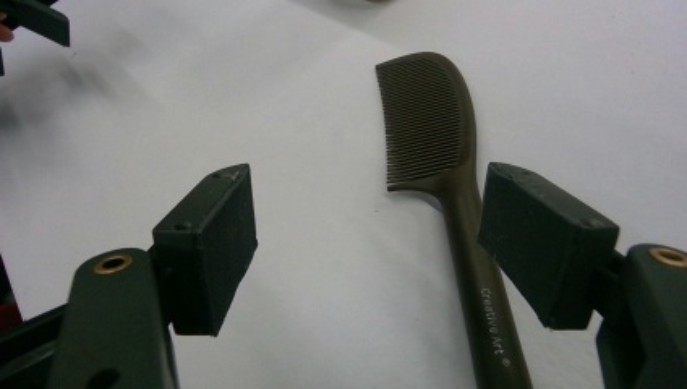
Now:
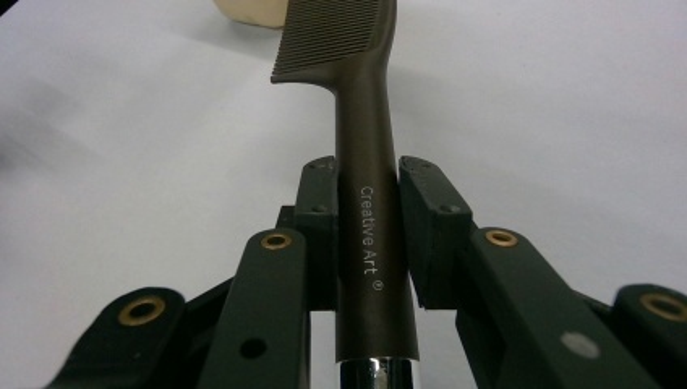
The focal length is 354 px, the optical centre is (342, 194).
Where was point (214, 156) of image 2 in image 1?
[286, 110]
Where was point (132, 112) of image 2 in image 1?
[217, 58]
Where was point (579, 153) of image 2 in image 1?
[678, 173]
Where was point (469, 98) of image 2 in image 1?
[559, 97]
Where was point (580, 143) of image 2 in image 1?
[682, 163]
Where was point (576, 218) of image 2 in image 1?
[660, 239]
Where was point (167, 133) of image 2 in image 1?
[246, 82]
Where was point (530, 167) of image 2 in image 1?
[615, 178]
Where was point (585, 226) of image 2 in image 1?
hidden
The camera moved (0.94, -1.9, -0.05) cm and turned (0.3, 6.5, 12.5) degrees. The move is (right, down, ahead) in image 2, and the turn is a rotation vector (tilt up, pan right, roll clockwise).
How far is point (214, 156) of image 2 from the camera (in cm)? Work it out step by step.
Match in image 1: (286, 110)
Lens distortion: small
Without the rotation = (286, 110) rotated by (-0.3, -6.5, -12.5) degrees = (227, 129)
Parallax in y = 129 - 156 = -27 px
Pixels from centre = 129 - 194 = -65 px
Depth = (focal length · move down - pixels from centre · move ahead) / parallax = (354 · (-1.9) - (-65) · (-0.05)) / (-27) = (-672.6 - 3.25) / (-27) = -675.85 / (-27) = 25.0 cm
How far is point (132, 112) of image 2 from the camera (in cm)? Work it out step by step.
Match in image 1: (217, 58)
Lens distortion: small
Without the rotation = (217, 58) rotated by (-0.3, -6.5, -12.5) degrees = (142, 89)
Parallax in y = 89 - 112 = -23 px
Pixels from centre = 89 - 194 = -105 px
Depth = (focal length · move down - pixels from centre · move ahead) / parallax = (354 · (-1.9) - (-105) · (-0.05)) / (-23) = (-672.6 - 5.25) / (-23) = -677.85 / (-23) = 29.5 cm
